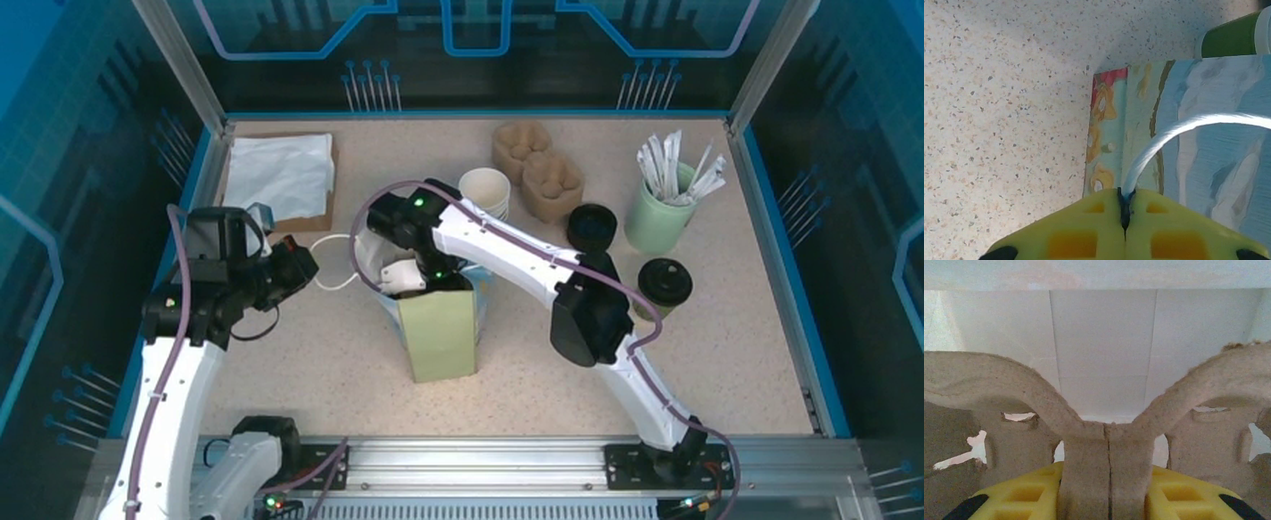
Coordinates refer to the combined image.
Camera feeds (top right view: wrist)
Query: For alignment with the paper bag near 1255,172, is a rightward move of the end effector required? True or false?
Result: True.
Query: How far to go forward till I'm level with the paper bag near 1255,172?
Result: 6.3 cm.
